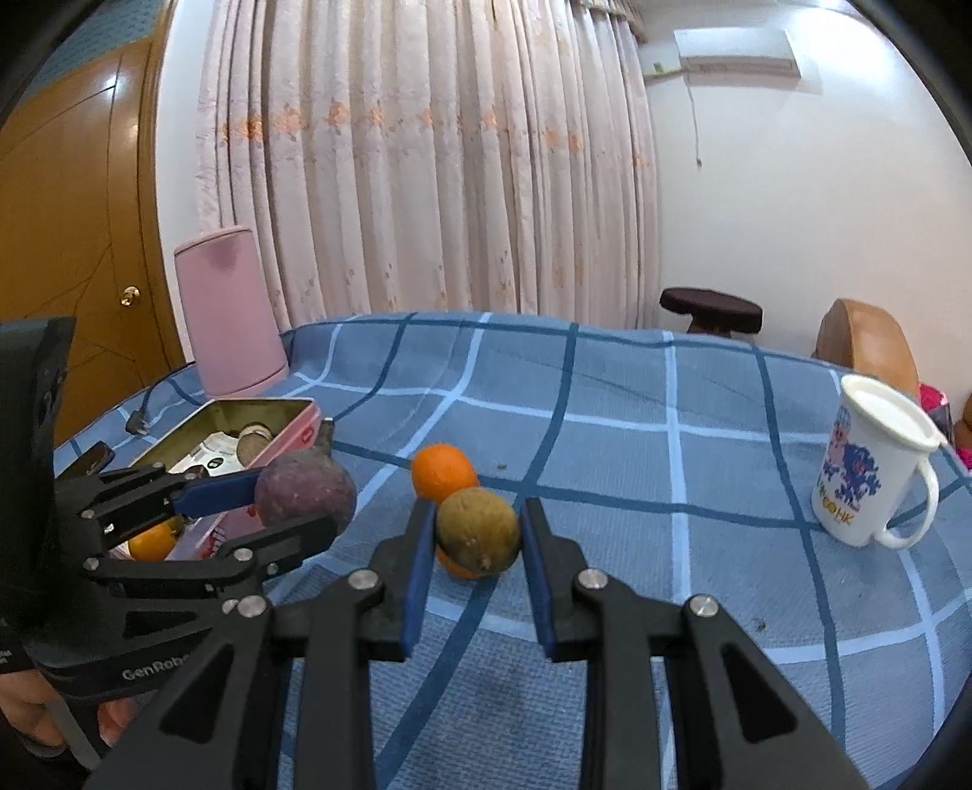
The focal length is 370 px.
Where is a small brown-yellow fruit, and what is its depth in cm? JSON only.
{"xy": [477, 530], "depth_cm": 10.6}
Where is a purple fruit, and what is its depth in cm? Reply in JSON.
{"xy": [298, 484], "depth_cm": 14.4}
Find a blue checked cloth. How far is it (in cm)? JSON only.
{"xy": [673, 454], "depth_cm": 26.3}
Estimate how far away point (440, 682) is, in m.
0.13
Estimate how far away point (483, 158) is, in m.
1.17
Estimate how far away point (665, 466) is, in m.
0.25
